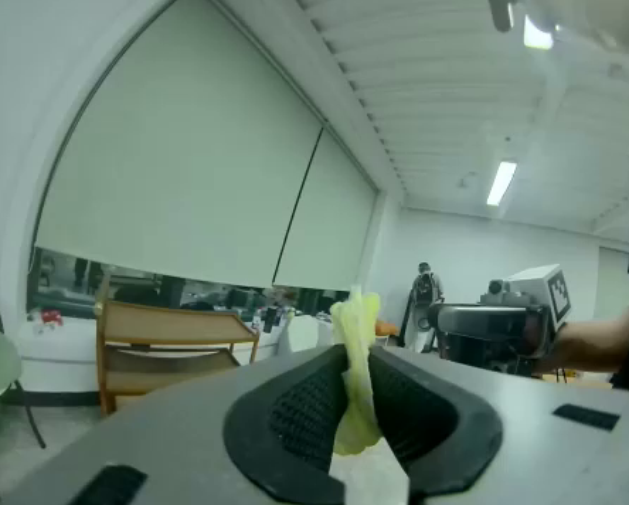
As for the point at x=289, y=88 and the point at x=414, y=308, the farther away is the point at x=414, y=308.
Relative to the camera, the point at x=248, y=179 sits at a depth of one hundred sixty-one centimetres.
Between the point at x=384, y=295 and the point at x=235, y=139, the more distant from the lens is the point at x=384, y=295.
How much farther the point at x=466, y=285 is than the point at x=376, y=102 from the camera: one hundred twenty centimetres.
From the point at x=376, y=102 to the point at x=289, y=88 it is ninety-eight centimetres.
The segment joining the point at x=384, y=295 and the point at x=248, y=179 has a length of three hundred nineteen centimetres.
